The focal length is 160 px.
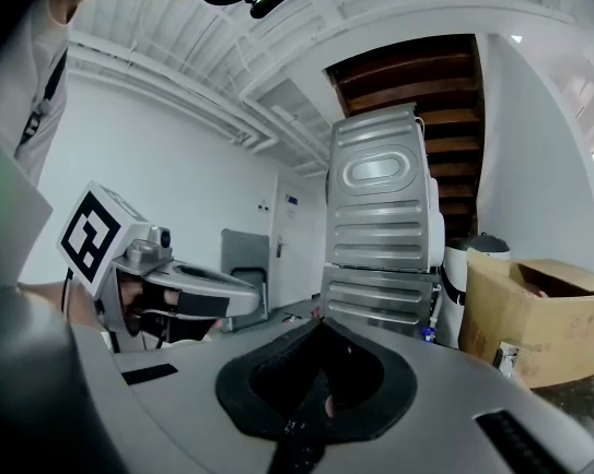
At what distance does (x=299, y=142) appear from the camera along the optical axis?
1.87 meters

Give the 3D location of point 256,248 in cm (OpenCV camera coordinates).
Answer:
(-48.0, 13.5, 195.2)

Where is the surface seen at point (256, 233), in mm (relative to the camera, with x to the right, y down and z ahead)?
(-536, -51, 2183)

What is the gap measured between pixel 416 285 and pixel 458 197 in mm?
1616

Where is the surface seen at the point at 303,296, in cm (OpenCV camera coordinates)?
(10.5, 108.1, 289.5)

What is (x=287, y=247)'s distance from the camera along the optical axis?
2614 millimetres

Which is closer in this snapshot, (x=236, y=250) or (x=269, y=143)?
(x=236, y=250)

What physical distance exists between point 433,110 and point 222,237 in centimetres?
232.7

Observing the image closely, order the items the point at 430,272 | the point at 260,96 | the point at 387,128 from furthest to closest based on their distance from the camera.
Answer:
the point at 260,96 → the point at 387,128 → the point at 430,272

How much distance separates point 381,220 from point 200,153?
190.0 centimetres

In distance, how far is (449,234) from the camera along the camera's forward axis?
62.94 inches

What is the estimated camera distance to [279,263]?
2489 millimetres

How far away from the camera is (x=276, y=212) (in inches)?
96.59

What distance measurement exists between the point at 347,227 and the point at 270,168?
6.530 feet

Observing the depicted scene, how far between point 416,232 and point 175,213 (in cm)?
187.6

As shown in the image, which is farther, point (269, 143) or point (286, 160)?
point (286, 160)

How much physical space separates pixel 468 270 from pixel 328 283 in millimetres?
663

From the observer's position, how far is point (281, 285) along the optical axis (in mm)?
2502

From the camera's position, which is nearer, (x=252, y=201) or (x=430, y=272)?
(x=430, y=272)

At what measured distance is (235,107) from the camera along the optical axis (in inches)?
54.65

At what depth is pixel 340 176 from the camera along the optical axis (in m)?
0.78

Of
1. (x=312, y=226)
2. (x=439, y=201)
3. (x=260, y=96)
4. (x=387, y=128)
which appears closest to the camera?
(x=387, y=128)

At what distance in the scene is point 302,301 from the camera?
283.1 centimetres
